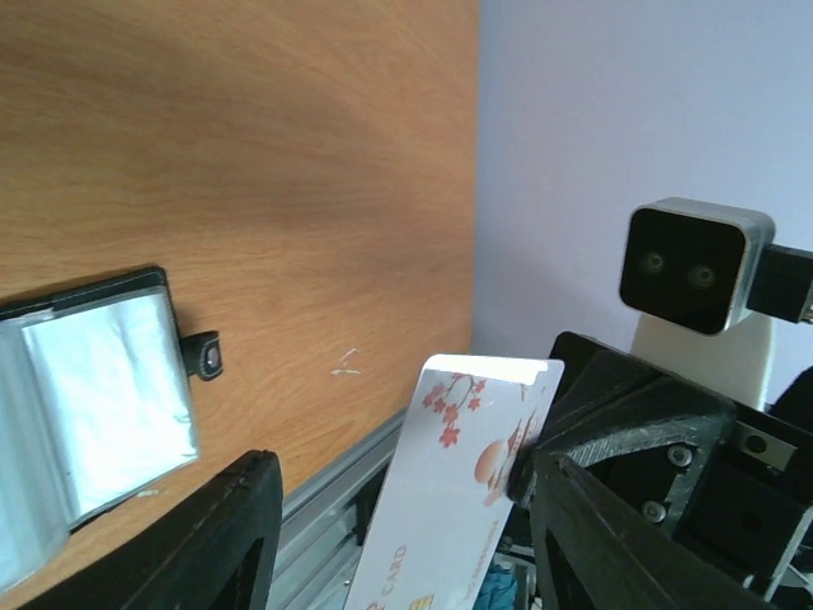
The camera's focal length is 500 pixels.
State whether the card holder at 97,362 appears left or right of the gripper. left
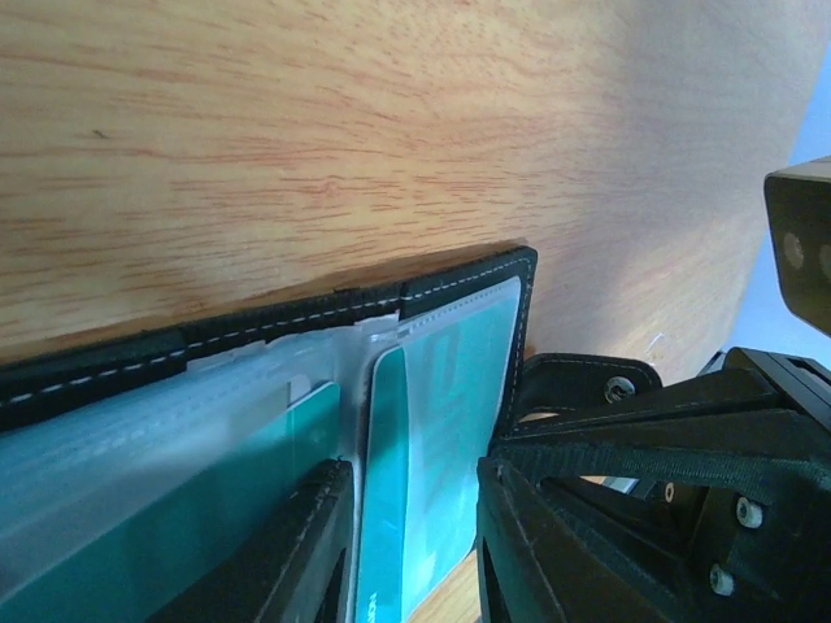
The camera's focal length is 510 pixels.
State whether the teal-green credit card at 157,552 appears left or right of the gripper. left
